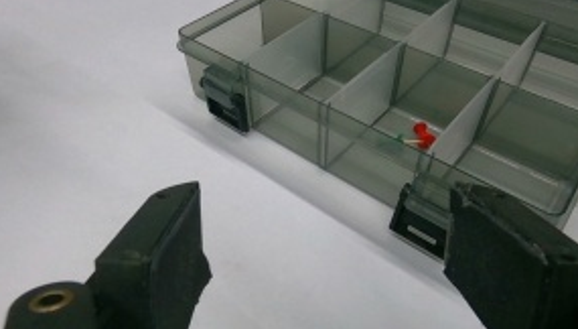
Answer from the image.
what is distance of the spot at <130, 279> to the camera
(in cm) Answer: ~6.5 cm
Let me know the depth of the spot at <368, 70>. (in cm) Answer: ~20.5 cm
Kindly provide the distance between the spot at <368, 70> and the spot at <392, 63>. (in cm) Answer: ~2.3 cm
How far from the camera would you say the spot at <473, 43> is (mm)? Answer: ~270 mm
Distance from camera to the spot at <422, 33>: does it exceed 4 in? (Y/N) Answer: Y
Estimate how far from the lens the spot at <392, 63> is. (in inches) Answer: ~8.7 in
